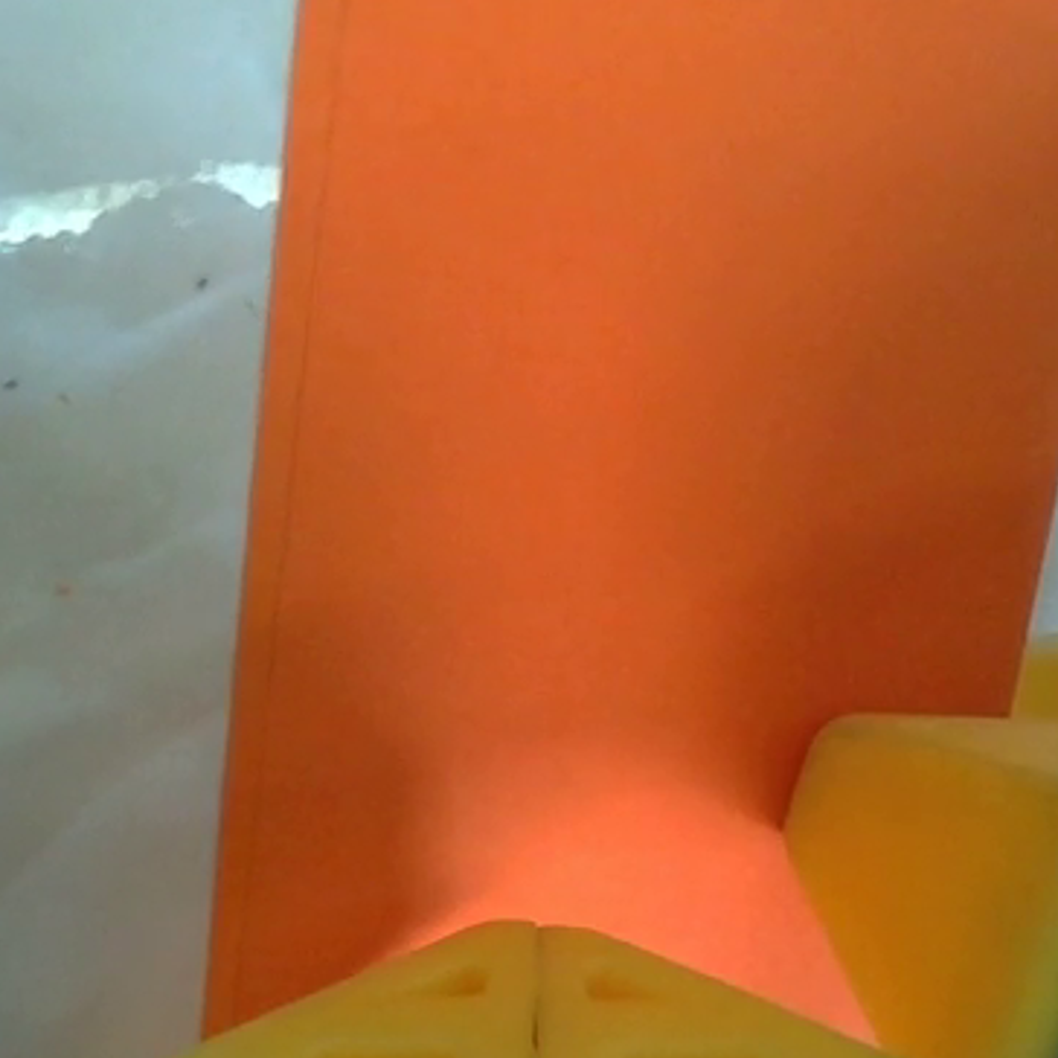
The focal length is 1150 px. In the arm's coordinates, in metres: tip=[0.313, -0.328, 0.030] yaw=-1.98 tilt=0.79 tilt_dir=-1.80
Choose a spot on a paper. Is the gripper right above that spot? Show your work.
Paper: pixel (696, 440)
Where the gripper would land: (451, 922)
Gap right in the image ≈ 0.030 m
Gap up in the image ≈ 0.039 m
Image right, in the arm's axes = (cos(yaw), sin(yaw)) = (cos(-1.98), sin(-1.98)) = (-0.398, -0.917)
Image up, in the arm's axes = (-sin(yaw), cos(yaw)) = (0.917, -0.398)
Move = gap right × image right + gap up × image up = 0.030 × (-0.398, -0.917) + 0.039 × (0.917, -0.398) = (0.024, -0.043) m
Goal = tip + move = (0.313, -0.328) + (0.024, -0.043) = (0.337, -0.371) m
Length of the move = √(0.024² + (-0.043)²) = 0.049 m
Lined up (within 0.02 m)? 0.049 ≥ 0.02, so no
